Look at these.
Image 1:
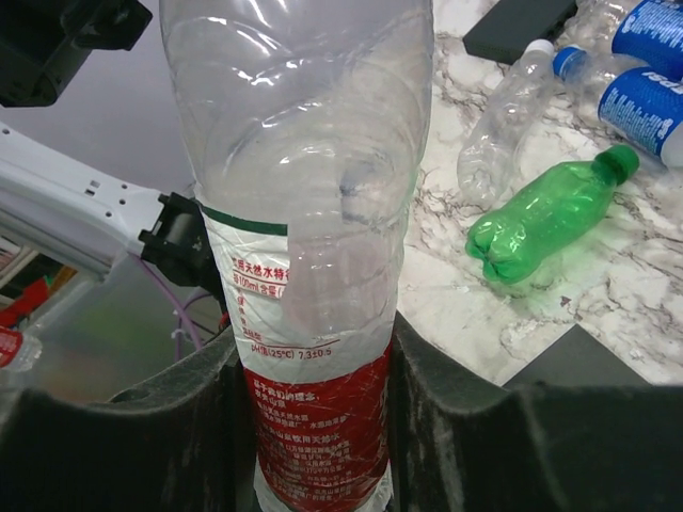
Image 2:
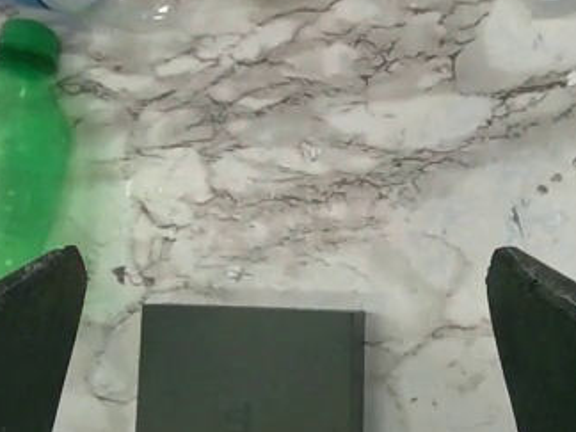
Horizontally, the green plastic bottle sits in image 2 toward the left.
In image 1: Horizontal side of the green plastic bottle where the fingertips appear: left
